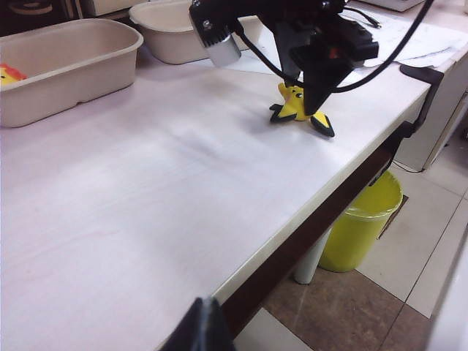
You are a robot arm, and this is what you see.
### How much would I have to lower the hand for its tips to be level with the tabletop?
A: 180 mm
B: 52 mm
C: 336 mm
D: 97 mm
D

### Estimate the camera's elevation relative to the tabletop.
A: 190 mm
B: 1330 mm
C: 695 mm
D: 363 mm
A

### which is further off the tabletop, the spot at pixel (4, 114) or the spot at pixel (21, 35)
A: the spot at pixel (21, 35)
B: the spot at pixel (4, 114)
A

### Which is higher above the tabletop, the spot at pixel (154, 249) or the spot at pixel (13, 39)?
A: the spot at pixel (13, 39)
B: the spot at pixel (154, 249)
A

